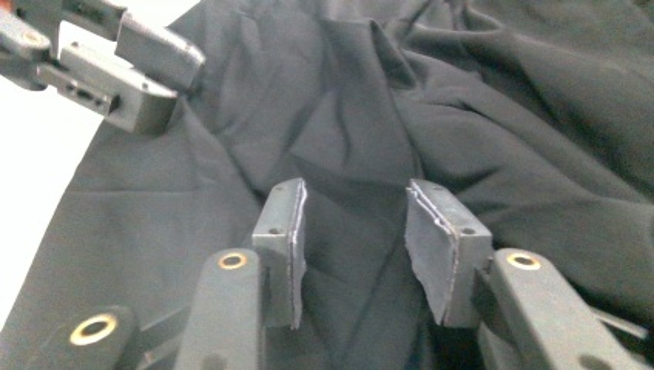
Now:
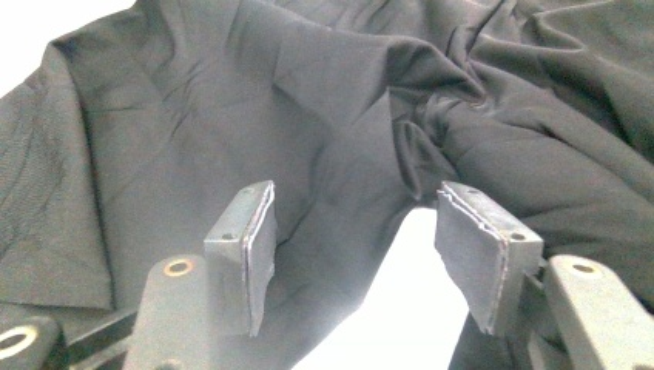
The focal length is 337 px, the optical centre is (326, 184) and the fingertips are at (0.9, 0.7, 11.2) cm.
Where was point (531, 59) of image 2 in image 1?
[455, 43]
